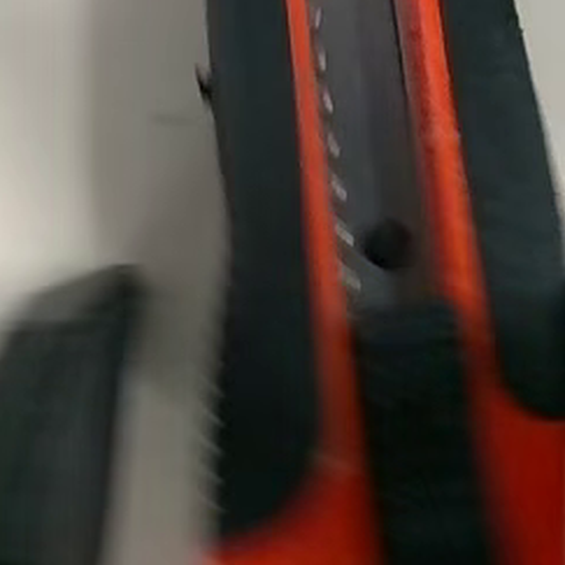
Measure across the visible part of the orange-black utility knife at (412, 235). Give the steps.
True size: about 3.2 cm
Endpoints: (231, 237), (559, 234)
Apparent size = sqrt((559 - 231)^2 + (237 - 234)^2) = 328 px
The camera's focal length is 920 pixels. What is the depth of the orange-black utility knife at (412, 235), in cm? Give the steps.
Depth = focal length * true size / apparent size = 920 * 3.2 / 328 = 9.0 cm
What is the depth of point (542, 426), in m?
0.086
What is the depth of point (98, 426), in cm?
8.6
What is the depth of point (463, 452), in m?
0.084
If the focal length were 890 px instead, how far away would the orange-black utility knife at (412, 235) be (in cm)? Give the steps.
Depth = focal length * true size / apparent size = 890 * 3.2 / 328 = 8.7 cm
